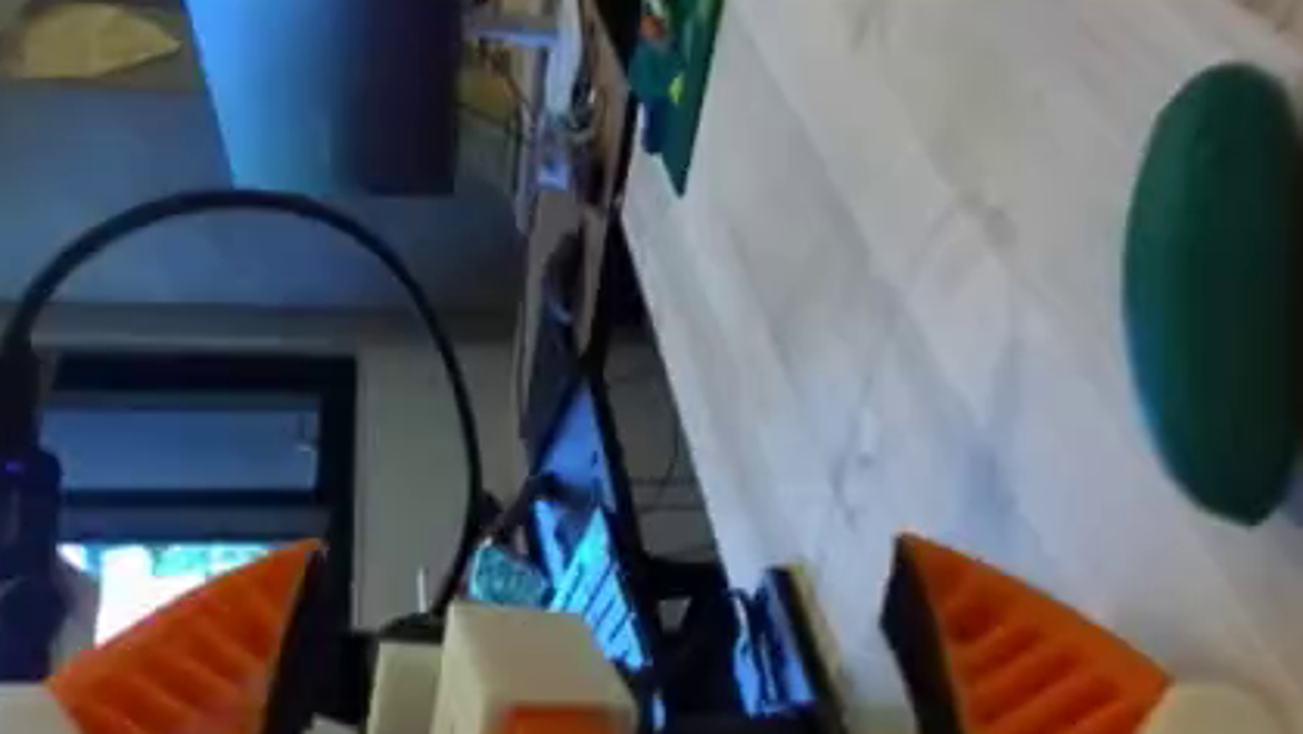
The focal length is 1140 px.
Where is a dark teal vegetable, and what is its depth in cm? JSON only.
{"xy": [1226, 290], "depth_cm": 22.6}
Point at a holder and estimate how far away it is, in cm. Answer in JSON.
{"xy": [514, 692], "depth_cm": 22.2}
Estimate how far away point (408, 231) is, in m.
3.51
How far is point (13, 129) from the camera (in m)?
3.09
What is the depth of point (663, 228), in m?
0.76
